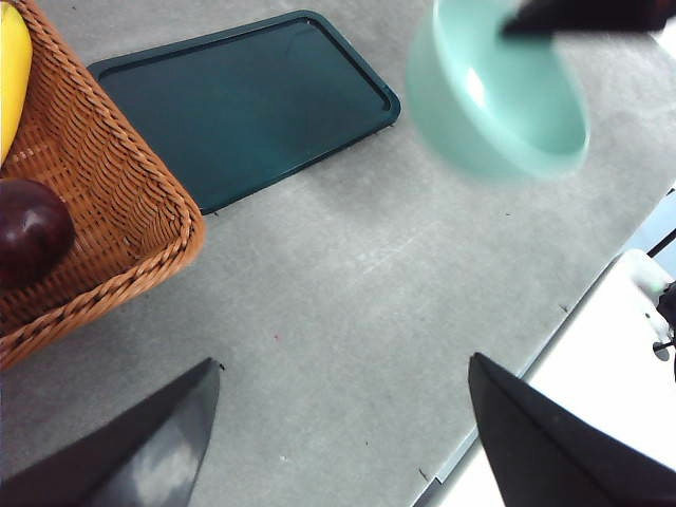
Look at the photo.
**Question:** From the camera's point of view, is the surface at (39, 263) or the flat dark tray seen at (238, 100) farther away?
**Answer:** flat dark tray seen at (238, 100)

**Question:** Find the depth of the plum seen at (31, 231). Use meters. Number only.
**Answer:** 0.263

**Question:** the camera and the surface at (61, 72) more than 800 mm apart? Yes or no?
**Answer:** No.

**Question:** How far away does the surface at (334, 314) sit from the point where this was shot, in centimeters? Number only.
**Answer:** 37.3

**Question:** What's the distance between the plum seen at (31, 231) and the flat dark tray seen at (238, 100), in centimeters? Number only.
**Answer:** 22.7

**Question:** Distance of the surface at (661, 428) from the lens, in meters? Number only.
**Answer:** 0.428

